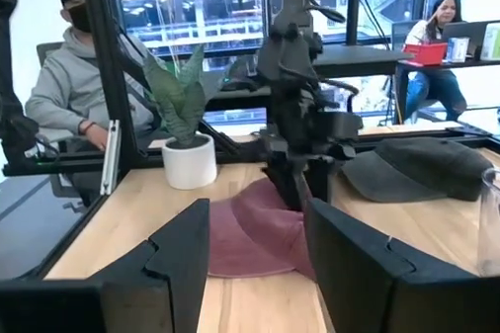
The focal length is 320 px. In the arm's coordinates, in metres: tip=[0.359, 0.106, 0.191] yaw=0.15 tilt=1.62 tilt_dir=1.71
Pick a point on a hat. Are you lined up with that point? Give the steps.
Hat: at (416, 169)
Going straight down, the gripper lands: below the image
Error right in the image ≈ 0.246 m
Error up in the image ≈ 0.342 m
Image right, in the arm's axes = (cos(yaw), sin(yaw)) = (cos(0.15), sin(0.15)) = (0.989, 0.149)
Image up, in the arm's axes = (-sin(yaw), cos(yaw)) = (-0.149, 0.989)
Move = error right × image right + error up × image up = 0.246 × (0.989, 0.149) + 0.342 × (-0.149, 0.989) = (0.192, 0.375) m
New position = tip + move = (0.359, 0.106) + (0.192, 0.375) = (0.551, 0.481) m
Length of the move = √(0.192² + 0.375²) = 0.421 m
Lined up (within 0.02 m)? 0.421 ≥ 0.02, so no
